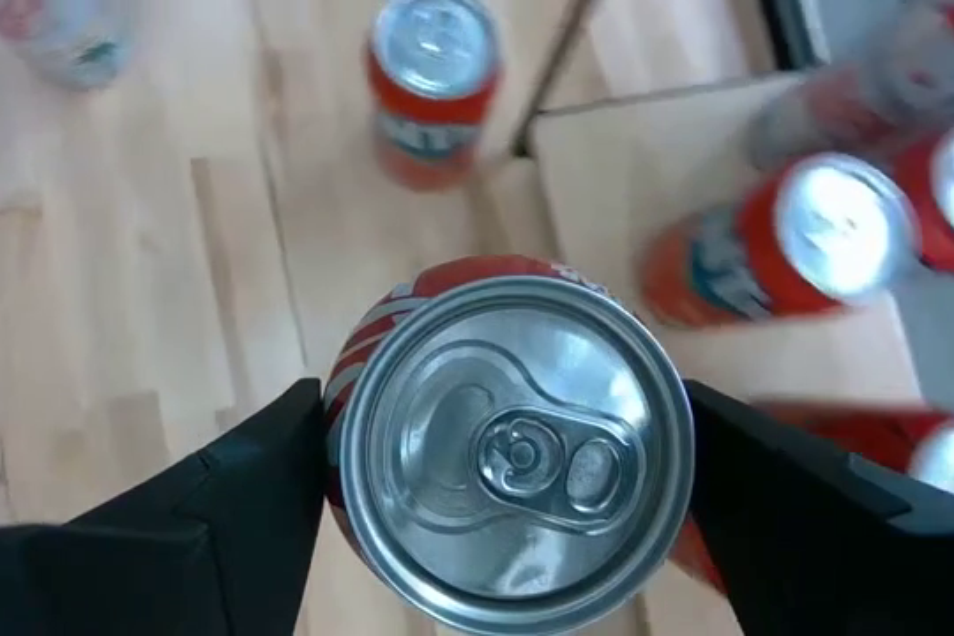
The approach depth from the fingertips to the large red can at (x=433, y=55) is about 18.2 cm.
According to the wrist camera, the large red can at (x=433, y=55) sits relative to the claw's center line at 7.3 cm up.
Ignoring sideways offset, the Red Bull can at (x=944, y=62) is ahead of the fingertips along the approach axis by 15.0 cm.
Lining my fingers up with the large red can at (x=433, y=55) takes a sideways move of 2.4 cm left.
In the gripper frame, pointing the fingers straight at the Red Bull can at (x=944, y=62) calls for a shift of 17.9 cm right and 6.9 cm up.
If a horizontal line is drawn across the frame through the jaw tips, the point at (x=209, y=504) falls below it.
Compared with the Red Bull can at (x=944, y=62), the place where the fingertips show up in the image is lower.
